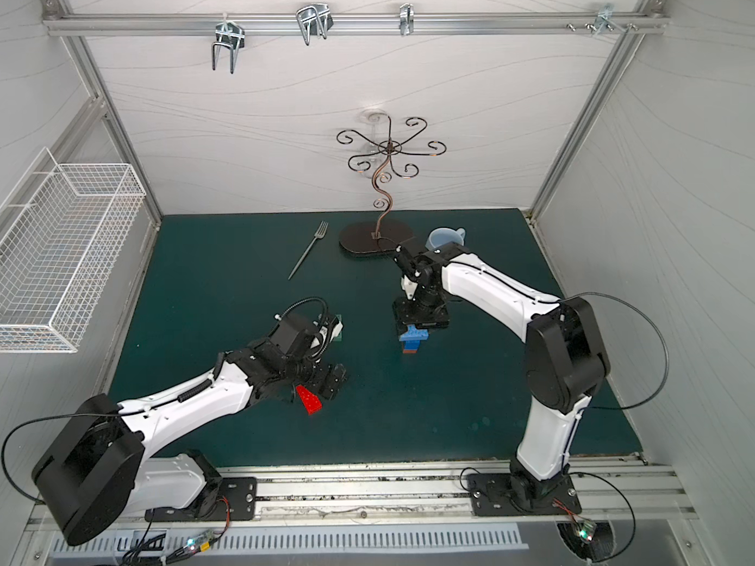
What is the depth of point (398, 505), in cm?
74.8
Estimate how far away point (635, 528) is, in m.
0.666
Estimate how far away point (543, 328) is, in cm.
49.6
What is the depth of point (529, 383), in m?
0.544
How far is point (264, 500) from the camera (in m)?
0.763
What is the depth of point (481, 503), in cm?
74.7
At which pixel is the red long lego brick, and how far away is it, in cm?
(312, 403), 85.6 cm
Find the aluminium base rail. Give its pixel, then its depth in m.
(618, 493), 0.680 m
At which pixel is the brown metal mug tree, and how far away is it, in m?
(368, 237), 1.169 m
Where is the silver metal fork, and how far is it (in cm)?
(323, 226), 119.0 cm
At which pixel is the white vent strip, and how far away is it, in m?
(356, 533), 0.722 m
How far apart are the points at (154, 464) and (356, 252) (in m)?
0.722
